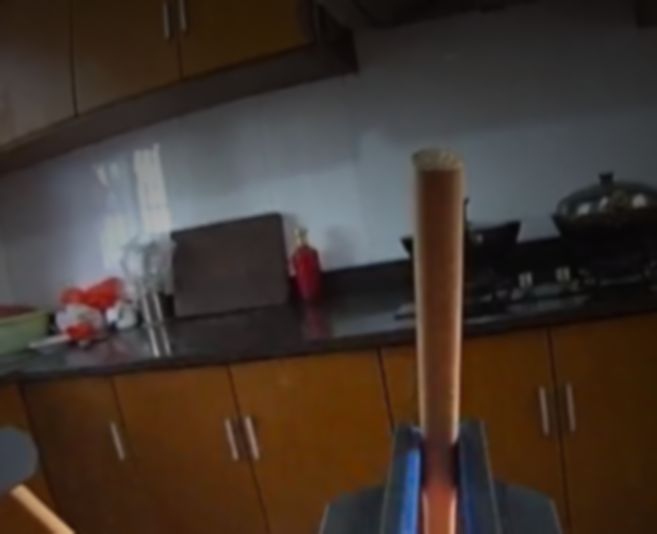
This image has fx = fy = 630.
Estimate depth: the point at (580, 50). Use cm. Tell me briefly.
Depth: 169 centimeters.

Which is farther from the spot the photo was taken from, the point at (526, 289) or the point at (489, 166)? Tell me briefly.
The point at (489, 166) lies farther out.

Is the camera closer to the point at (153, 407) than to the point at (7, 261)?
yes

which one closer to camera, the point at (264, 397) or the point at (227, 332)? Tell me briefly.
Pretty sure it's the point at (264, 397).

